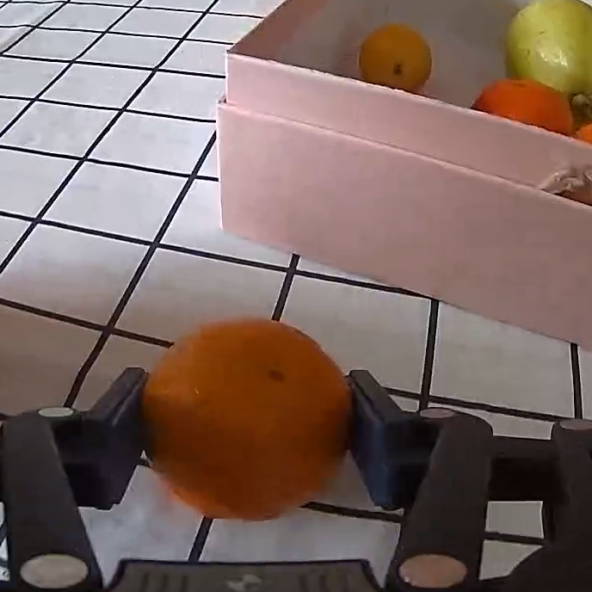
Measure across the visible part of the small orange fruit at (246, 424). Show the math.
Real span ≈ 4.1 cm
Endpoints: (246, 318), (246, 519)
Span in pixels = 519 - 318 = 201 px
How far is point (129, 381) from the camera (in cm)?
12.7
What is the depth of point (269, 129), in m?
0.185
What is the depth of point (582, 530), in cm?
5.7
